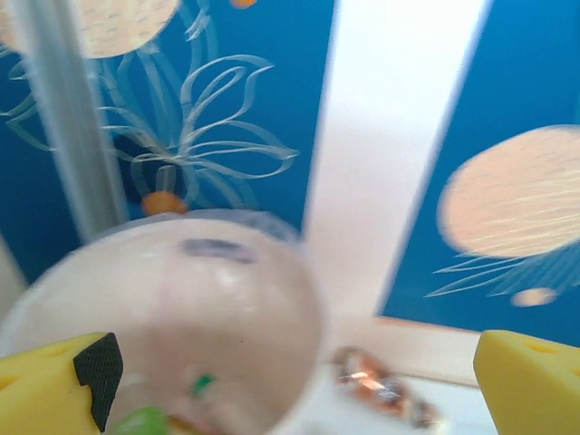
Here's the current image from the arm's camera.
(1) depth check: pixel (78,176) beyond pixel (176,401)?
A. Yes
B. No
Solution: B. No
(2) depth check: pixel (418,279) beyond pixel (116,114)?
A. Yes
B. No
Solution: A. Yes
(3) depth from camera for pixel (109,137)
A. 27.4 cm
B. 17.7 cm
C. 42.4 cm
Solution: C. 42.4 cm
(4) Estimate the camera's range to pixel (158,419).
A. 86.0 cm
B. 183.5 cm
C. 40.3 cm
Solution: C. 40.3 cm
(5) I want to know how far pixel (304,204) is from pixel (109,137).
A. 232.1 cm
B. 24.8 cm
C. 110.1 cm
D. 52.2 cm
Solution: B. 24.8 cm
